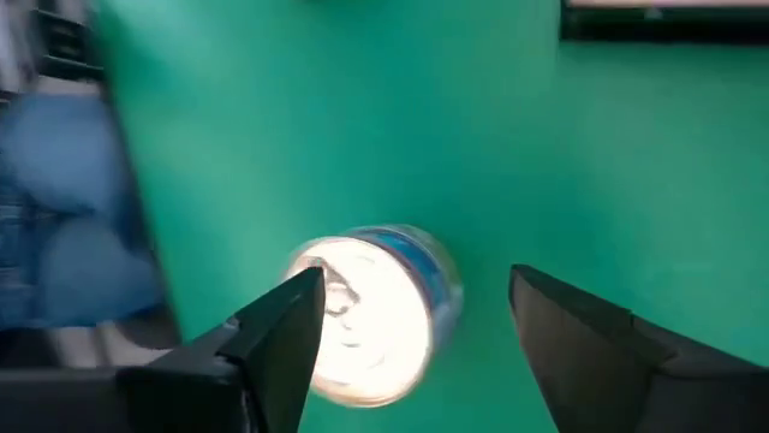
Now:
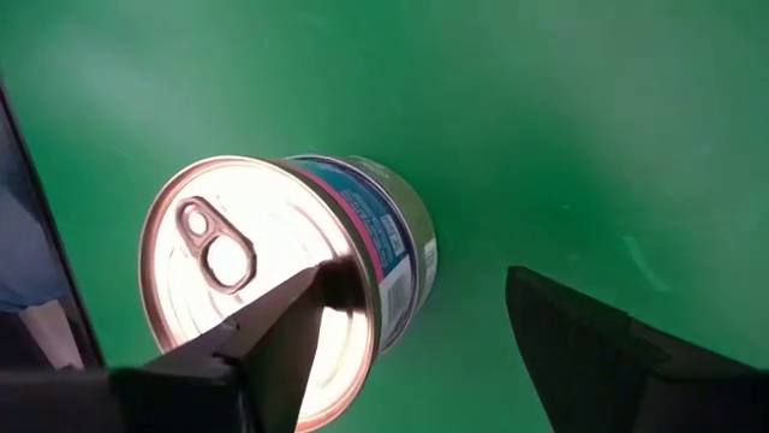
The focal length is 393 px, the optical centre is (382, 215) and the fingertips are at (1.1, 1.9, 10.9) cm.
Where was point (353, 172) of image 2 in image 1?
[412, 241]
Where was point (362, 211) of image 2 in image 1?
[422, 270]
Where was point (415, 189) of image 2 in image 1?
[448, 250]
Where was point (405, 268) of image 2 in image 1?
[447, 308]
